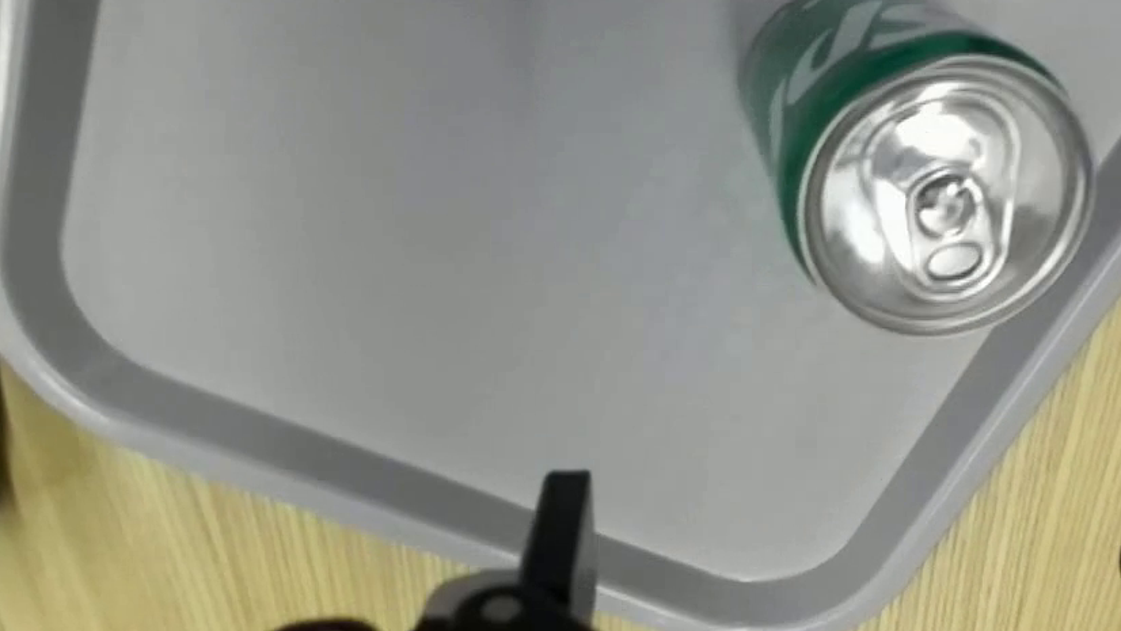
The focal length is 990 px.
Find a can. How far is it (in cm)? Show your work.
Location: (920, 137)
Edge pixels: (777, 197), (1068, 99)
Apparent size = √((1068 - 777)² + (197 - 99)²) = 307 px
Actual size ≈ 5.3 cm
Distance = focal length · actual size / apparent size = 990 · 5.3 / 307 = 17.1 cm
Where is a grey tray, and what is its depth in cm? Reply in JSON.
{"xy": [372, 246], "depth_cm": 29.4}
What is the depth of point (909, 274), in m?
0.187
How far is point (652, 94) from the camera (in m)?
0.272
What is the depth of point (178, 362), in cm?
31.2
